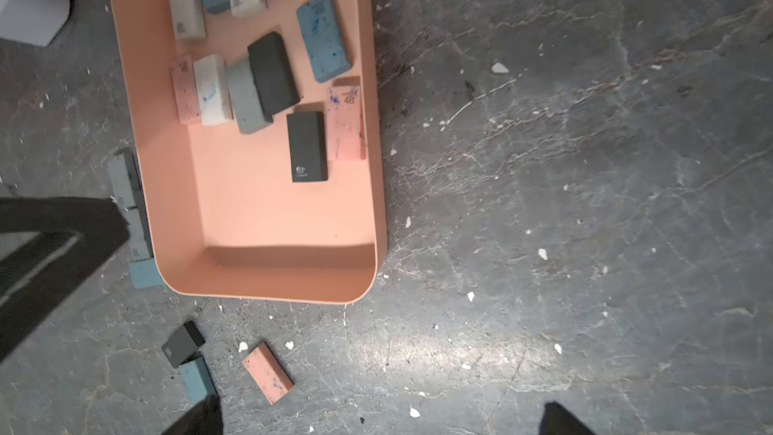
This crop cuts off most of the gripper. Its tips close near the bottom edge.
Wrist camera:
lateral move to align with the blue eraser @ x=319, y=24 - left by 4 cm
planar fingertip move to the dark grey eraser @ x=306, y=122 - left by 6 cm; up by 5 cm
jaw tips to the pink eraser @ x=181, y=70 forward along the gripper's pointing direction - 22 cm
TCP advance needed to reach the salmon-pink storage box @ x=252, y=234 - 18 cm
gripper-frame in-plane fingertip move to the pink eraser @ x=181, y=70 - left by 16 cm; up by 8 cm
